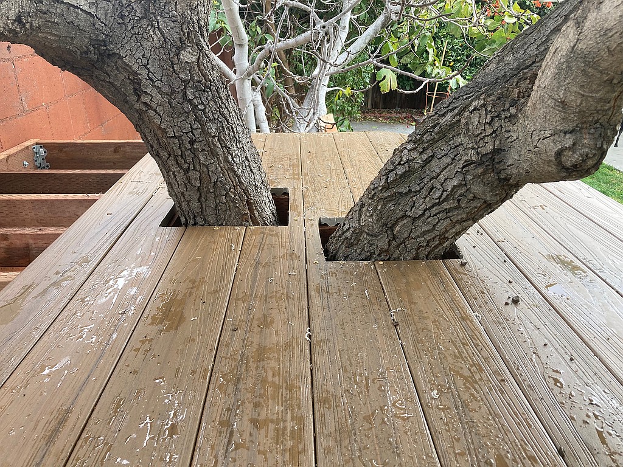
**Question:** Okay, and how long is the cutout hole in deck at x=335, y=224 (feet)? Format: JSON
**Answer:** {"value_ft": 1.0}

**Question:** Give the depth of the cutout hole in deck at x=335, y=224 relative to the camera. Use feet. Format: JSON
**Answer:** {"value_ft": 4.1}

